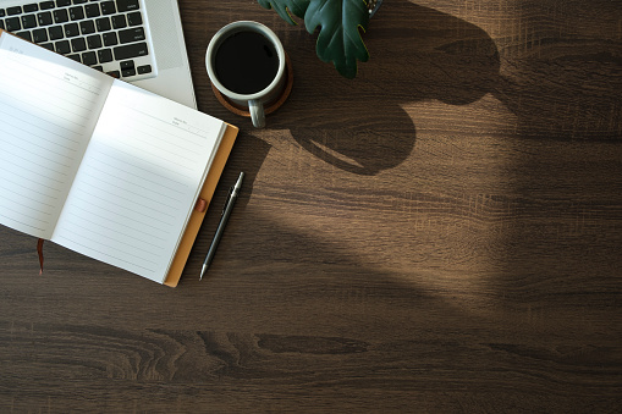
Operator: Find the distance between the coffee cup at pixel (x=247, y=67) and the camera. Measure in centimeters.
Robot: ~95.1 centimeters
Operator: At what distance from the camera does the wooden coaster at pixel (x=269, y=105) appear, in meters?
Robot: ~0.991 meters
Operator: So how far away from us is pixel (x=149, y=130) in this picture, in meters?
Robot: ~0.986 meters
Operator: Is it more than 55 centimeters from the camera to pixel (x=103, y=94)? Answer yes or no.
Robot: Yes
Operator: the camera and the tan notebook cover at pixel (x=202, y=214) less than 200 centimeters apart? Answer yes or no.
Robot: Yes
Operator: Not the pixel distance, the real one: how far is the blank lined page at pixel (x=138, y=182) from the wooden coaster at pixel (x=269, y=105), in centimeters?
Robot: ~17.8 centimeters
